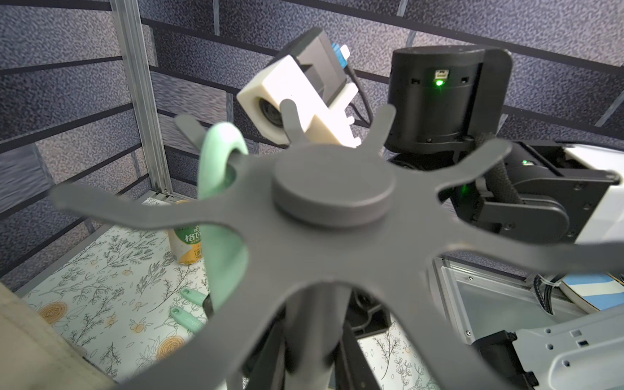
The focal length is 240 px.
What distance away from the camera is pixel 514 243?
0.065 meters

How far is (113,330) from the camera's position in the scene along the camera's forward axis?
37.7 cm

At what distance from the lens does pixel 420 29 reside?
40.5 centimetres

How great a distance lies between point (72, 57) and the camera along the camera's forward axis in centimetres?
41.7

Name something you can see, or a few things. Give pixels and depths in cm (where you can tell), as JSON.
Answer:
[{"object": "kitchen utensil rack", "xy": [331, 189]}, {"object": "green indicator light", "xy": [439, 82], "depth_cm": 15.5}]

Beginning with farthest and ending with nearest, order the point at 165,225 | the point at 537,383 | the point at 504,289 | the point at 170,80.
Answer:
the point at 504,289
the point at 170,80
the point at 537,383
the point at 165,225

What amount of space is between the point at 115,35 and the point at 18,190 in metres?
0.320

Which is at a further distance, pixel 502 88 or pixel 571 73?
pixel 571 73

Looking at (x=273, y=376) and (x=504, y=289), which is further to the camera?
(x=504, y=289)

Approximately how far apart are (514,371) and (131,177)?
0.809 metres

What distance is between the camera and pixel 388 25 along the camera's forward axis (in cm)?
41.0

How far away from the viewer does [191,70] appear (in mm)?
518

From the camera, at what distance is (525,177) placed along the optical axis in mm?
163

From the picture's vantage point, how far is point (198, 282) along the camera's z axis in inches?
18.37

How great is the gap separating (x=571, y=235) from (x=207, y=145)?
224 millimetres

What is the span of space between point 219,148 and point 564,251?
0.105 meters

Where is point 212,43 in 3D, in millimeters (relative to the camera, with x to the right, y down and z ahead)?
(-199, -283, 480)

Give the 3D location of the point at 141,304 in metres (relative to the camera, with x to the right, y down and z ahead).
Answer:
(-0.296, 0.178, 0.415)
